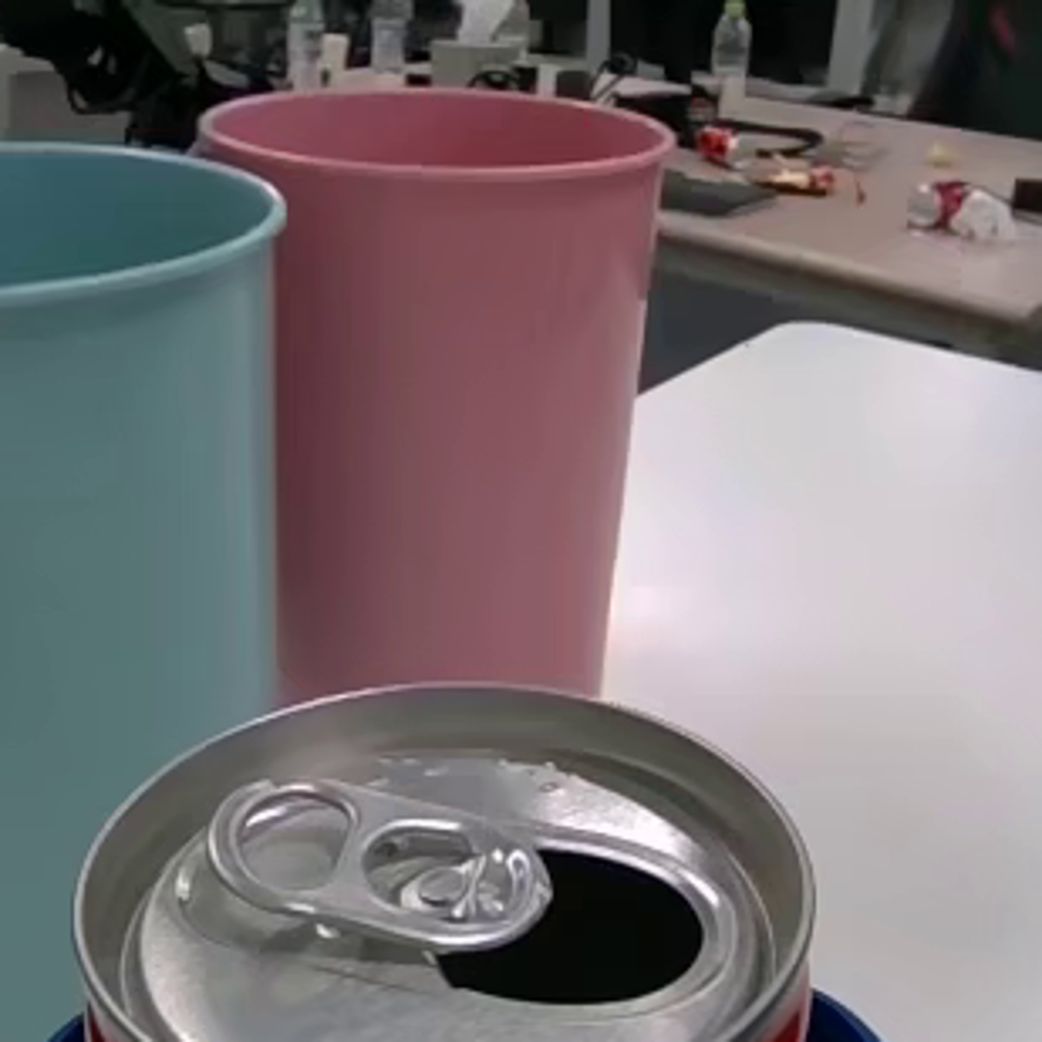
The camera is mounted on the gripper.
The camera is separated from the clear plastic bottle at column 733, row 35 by two hundred thirty-eight centimetres.
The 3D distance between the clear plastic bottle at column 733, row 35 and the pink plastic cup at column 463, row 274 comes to two hundred twenty-one centimetres.
